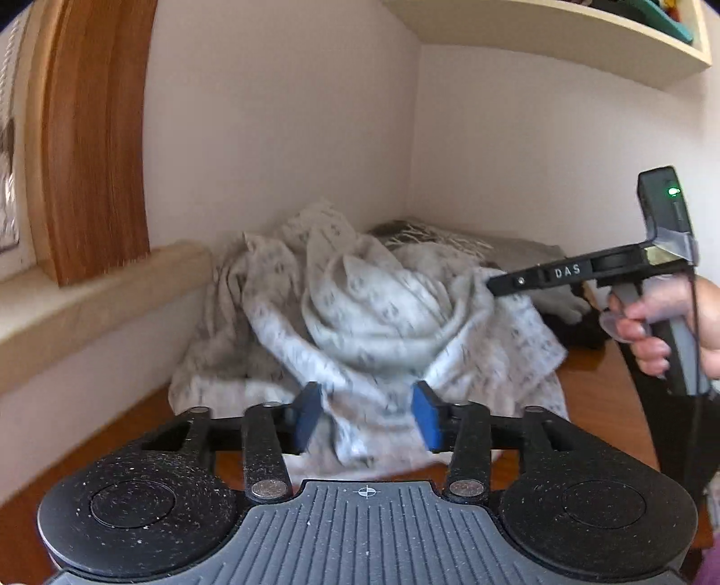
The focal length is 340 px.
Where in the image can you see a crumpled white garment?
(373,315)

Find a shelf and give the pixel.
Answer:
[562, 35]

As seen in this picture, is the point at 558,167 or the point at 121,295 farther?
the point at 558,167

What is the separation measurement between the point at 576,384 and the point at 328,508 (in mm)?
403

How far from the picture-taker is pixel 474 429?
8.1 centimetres

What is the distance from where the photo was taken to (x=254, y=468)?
6.5 centimetres

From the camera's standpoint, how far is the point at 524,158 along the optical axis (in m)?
0.61

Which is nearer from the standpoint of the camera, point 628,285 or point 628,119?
point 628,285

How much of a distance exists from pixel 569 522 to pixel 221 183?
0.36 metres

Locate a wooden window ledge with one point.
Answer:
[90, 293]

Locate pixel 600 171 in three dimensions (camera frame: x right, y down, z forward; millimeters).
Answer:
(484, -284, 537)

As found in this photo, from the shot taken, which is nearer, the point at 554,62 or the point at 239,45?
the point at 239,45

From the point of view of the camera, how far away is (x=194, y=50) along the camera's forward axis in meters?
0.20

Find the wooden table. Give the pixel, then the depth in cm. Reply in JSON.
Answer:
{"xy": [598, 383], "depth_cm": 35.5}

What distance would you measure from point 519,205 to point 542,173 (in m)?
0.09

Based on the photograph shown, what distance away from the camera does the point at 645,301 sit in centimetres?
19.4

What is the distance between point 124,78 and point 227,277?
21.5cm

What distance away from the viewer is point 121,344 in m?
0.24

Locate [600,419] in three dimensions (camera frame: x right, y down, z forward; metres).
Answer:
(0.264, 0.128, 0.299)

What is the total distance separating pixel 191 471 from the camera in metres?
0.06

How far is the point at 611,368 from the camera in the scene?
38.3 centimetres
